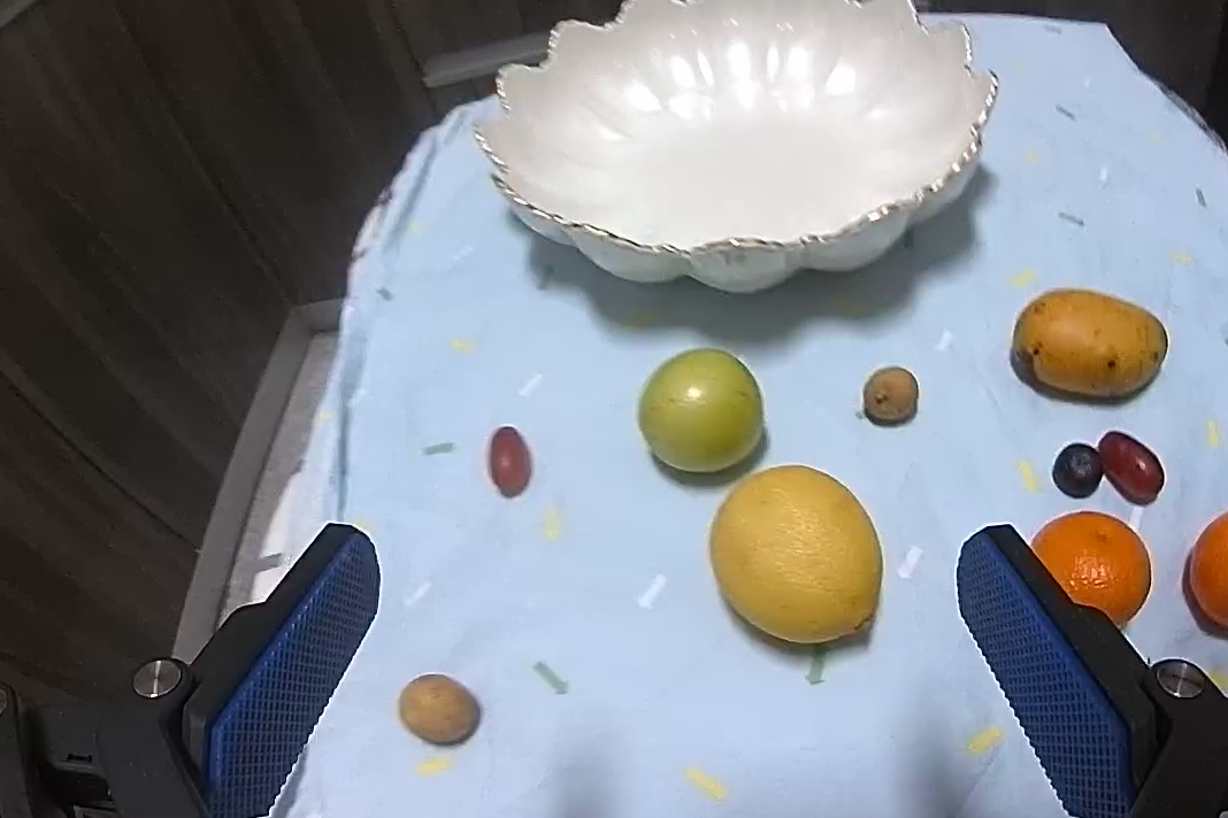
Q: Range to the light blue cloth located at (629,812) (cm)? Number only.
A: 19.5
Q: Please check if the green apple located at (700,411)'s width goes beyond 2 centimetres. Yes or no?
A: Yes.
Q: Determine whether the white scalloped bowl located at (741,134) or the lemon located at (797,552) is closer to the camera.
A: lemon
Q: Depth reading at the mango located at (1090,342) (cm)? Number only.
A: 25.3
